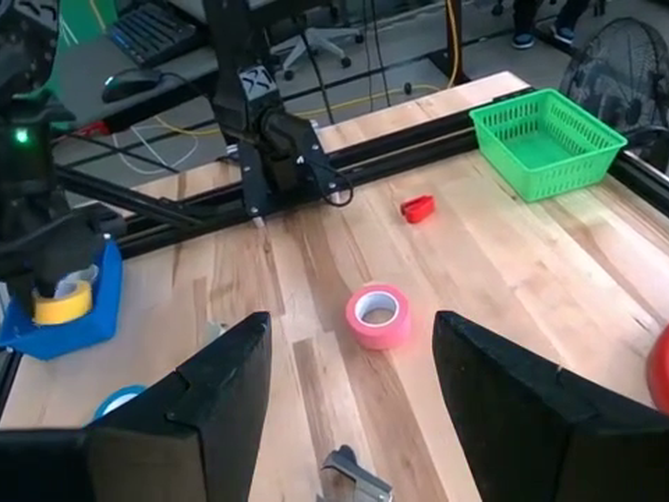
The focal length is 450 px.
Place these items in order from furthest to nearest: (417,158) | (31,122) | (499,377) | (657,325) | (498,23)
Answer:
(498,23) → (417,158) → (657,325) → (31,122) → (499,377)

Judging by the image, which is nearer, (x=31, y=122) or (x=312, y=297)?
(x=31, y=122)

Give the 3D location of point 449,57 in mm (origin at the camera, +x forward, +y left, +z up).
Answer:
(2592, -653, 1100)

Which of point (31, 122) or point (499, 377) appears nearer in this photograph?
point (499, 377)

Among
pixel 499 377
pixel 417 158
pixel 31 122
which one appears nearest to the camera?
pixel 499 377

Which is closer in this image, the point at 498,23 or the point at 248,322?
the point at 248,322

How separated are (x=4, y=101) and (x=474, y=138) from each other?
21.23 inches

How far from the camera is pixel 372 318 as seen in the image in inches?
18.03

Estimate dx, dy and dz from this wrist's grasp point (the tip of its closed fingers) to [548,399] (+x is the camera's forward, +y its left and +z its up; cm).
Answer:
(-4.3, -2.5, -0.3)

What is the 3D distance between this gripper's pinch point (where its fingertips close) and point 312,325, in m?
0.366

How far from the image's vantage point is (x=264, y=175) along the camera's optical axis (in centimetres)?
63.4

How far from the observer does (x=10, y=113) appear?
35.4cm

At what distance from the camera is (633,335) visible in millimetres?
393

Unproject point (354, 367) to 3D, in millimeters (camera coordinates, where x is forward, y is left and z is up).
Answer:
(424, -19, -109)

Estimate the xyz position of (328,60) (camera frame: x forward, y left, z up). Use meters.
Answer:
(3.154, 0.046, 1.331)

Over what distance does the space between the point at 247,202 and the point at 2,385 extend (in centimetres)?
35.7

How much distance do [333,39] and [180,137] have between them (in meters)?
1.474

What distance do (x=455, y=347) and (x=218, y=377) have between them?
49mm

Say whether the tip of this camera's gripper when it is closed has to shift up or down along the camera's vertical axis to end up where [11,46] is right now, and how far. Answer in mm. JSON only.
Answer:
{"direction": "up", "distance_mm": 175}

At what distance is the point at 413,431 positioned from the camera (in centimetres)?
37.0

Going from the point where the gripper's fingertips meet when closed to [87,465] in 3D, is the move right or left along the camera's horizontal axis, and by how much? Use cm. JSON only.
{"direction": "left", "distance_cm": 2.6}

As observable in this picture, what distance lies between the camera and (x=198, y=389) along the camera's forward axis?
67mm

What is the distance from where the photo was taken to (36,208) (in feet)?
1.291

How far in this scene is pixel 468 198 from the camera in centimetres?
56.4

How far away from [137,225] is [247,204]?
6.83 inches

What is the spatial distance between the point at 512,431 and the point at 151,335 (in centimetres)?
49.4

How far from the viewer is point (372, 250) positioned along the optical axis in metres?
0.533
